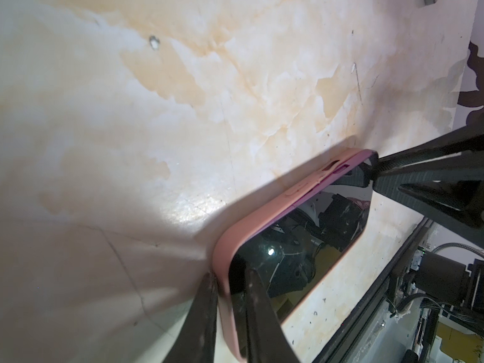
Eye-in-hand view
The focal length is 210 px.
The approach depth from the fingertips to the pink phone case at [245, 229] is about 1.3 cm.
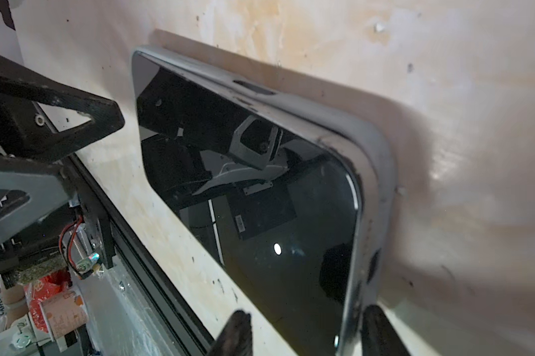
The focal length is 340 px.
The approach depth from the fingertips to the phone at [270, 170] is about 2.3 cm.
